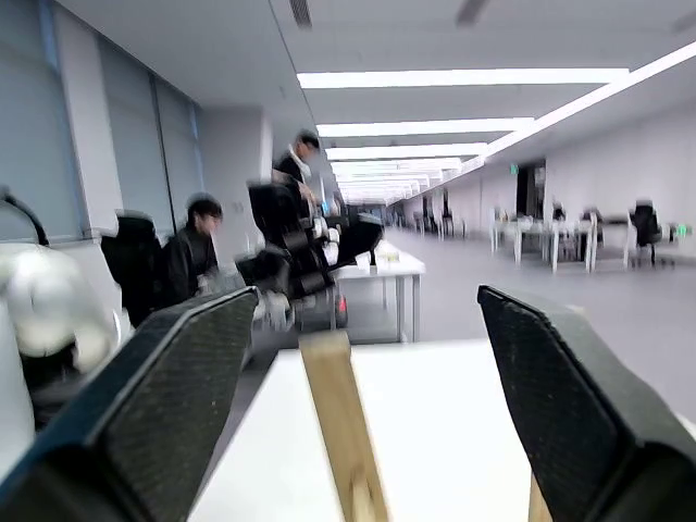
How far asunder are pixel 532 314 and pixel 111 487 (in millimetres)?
80

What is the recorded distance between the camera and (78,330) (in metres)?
0.294

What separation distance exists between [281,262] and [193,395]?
198mm

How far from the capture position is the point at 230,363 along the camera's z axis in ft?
0.275

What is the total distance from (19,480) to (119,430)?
12 millimetres

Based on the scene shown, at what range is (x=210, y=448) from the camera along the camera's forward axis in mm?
73

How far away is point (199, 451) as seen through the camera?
68 millimetres

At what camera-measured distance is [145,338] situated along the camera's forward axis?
0.063 m

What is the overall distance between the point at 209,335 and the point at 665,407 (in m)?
0.085

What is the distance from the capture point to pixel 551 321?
6.6 centimetres

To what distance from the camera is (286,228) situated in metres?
0.282

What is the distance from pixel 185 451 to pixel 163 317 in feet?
0.088

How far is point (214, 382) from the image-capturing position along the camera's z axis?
0.076 metres

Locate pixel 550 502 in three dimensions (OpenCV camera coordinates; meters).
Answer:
(0.038, 0.045, 0.066)

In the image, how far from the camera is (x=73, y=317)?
0.952ft

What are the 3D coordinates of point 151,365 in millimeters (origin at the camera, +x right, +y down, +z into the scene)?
(-36, 15, 57)

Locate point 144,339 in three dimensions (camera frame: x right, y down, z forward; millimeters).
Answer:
(-41, 12, 63)
